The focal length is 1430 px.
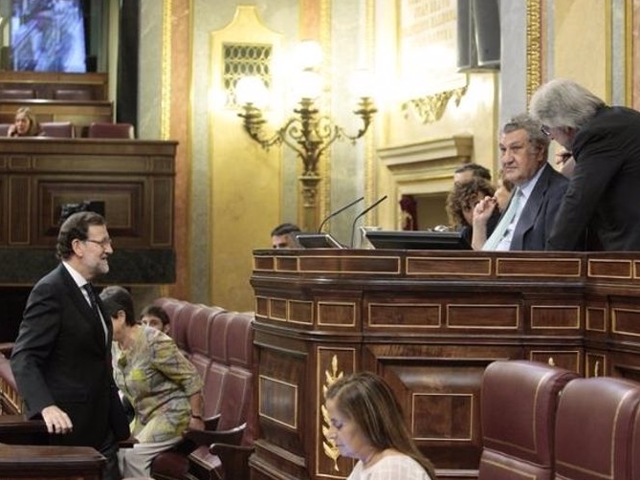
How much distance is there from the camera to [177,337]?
26.8ft

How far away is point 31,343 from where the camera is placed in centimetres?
473

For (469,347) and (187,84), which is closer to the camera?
(469,347)

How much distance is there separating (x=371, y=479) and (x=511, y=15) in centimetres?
530

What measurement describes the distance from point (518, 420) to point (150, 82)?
30.1 ft

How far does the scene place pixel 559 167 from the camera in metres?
6.32

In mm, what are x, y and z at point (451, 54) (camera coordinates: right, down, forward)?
(932, -1316, 10176)

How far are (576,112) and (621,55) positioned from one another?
8.03ft

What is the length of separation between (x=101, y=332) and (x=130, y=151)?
6.05m

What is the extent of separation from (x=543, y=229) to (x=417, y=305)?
0.59 meters

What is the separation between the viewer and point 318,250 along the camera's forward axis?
15.0 ft

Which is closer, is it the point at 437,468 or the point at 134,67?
the point at 437,468

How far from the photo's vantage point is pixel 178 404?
248 inches

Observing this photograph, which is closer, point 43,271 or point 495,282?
point 495,282

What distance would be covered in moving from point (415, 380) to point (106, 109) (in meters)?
9.86

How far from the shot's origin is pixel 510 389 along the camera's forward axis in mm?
3463

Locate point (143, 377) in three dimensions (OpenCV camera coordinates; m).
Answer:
(-0.77, 0.60, 6.27)

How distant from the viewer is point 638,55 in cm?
681

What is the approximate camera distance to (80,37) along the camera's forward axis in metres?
18.8

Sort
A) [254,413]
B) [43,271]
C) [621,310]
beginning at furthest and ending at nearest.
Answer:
[43,271], [254,413], [621,310]

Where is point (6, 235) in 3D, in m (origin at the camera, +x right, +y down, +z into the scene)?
(-2.35, -0.03, 10.72)

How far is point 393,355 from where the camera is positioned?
14.8 feet

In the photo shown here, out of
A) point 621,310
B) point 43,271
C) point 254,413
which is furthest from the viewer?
point 43,271
